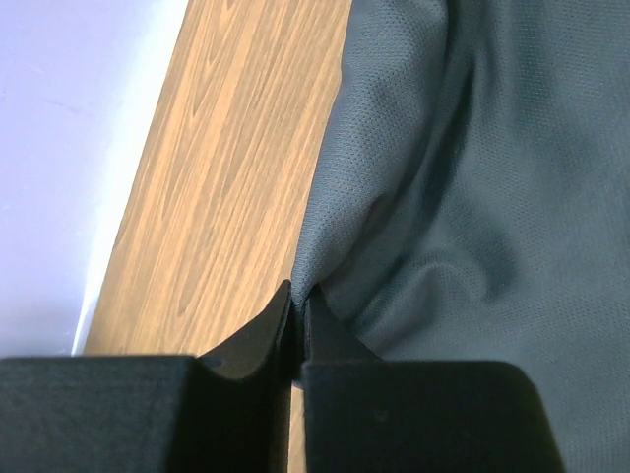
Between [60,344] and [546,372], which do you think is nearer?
[546,372]

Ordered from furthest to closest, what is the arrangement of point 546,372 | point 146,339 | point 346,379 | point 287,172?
1. point 146,339
2. point 287,172
3. point 546,372
4. point 346,379

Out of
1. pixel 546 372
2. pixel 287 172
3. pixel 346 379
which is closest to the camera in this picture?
pixel 346 379

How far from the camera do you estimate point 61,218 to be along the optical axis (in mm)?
399

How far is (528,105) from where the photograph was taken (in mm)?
149

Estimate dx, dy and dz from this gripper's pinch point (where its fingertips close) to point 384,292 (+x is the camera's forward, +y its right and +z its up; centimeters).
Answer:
(2.0, 3.6, -0.4)

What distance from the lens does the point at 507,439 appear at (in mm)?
29

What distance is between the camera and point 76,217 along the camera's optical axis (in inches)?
16.09

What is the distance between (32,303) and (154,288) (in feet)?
0.56

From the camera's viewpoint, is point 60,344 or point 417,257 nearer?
point 417,257

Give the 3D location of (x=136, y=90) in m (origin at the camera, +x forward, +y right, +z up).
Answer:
(0.386, -0.183, 0.152)

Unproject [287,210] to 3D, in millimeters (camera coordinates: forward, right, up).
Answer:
(265, -20, 21)

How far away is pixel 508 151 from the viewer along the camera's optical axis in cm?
15.3

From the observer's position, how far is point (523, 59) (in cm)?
14.9

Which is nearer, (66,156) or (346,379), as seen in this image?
(346,379)

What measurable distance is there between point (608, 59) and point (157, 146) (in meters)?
0.35

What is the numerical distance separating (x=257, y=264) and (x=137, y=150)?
213 mm

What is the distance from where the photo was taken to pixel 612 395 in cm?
13.7

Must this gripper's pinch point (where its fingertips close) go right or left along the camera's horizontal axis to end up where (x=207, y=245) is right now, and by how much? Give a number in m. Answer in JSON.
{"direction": "left", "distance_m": 0.085}

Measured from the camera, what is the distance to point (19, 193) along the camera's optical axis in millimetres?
360

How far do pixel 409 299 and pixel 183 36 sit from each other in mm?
325

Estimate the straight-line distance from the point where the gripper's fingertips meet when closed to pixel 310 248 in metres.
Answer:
0.03

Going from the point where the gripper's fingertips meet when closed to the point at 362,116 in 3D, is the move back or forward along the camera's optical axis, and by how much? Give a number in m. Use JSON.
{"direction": "back", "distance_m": 0.028}

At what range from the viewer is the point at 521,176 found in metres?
0.15

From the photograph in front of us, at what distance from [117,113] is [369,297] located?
34.9 centimetres

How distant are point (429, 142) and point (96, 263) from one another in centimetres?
41.6

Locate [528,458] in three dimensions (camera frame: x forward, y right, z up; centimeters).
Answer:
(2.8, 1.5, -1.6)
